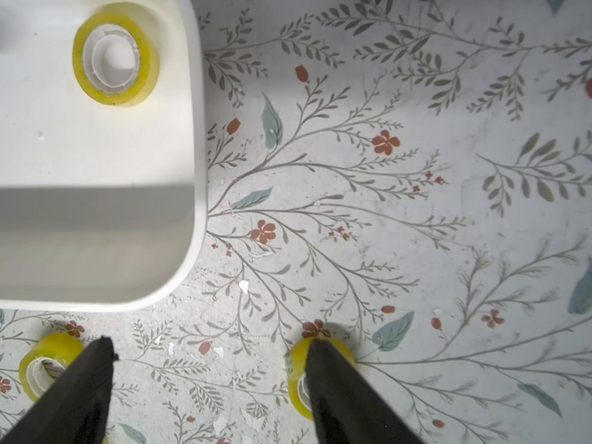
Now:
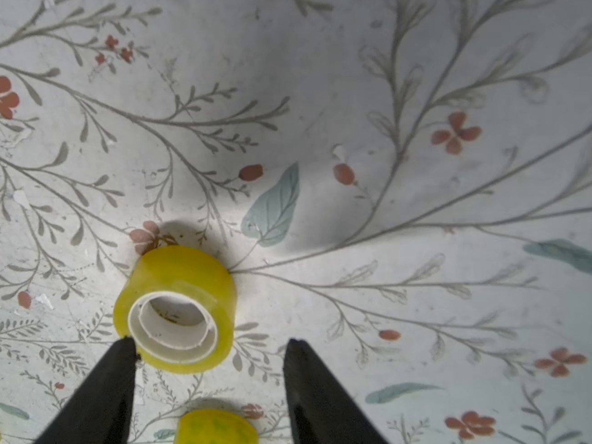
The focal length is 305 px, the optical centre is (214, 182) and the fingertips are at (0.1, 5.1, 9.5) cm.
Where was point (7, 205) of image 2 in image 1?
[231, 286]
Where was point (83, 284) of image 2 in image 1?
[255, 347]
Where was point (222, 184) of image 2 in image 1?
[370, 311]
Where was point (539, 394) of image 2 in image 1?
out of view
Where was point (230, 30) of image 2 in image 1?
[401, 243]
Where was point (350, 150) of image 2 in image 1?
[442, 312]
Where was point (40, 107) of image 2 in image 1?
[285, 244]
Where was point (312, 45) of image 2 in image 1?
[436, 261]
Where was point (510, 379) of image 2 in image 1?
out of view
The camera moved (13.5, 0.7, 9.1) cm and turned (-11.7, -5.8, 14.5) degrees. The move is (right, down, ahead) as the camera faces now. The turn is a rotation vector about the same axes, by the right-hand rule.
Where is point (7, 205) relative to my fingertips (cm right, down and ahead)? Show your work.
Same point in image 1: (231, 286)
Lens distortion: small
With the camera's turn undone = (231, 286) rotated by (11.7, 5.8, -14.5) degrees = (278, 211)
Disparity in x = 278 - 7 = 271 px
Pixels from centre = 278 - 214 = 64 px
Depth = (focal length · move right - pixels from centre · move ahead) / disparity = (305 · 13.5 - 64 · 9.1) / 271 = (4117.5 - 582.4) / 271 = 3535.1 / 271 = 13.0 cm
Right of the camera = (x - centre x) · depth / focal length = (7 - 214) · 13.0 / 305 = -8.8 cm
Down from the camera = (y - centre y) · depth / focal length = (205 - 182) · 13.0 / 305 = 1.0 cm
From the fingertips = (right, down, depth) - fingertips = (-8.8, 1.0, 13.0) - (0.1, 5.1, 9.5) = (-8.9, -4.1, 3.5) cm
Between the fingers? no
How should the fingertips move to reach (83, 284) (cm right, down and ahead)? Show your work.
Same point in image 1: (255, 347)
Lens distortion: small
With the camera's turn undone = (255, 347) rotated by (11.7, 5.8, -14.5) degrees = (313, 259)
Disparity in x = 313 - 83 = 230 px
Pixels from centre = 313 - 214 = 99 px
Depth = (focal length · move right - pixels from centre · move ahead) / disparity = (305 · 13.5 - 99 · 9.1) / 230 = (4117.5 - 900.9) / 230 = 3216.6 / 230 = 14.0 cm
Right of the camera ≈ -6.0 cm
Down from the camera ≈ 4.4 cm
From the fingertips = (right, down, depth) - fingertips = (-6.0, 4.4, 14.0) - (0.1, 5.1, 9.5) = (-6.1, -0.7, 4.5) cm
Between the fingers? no
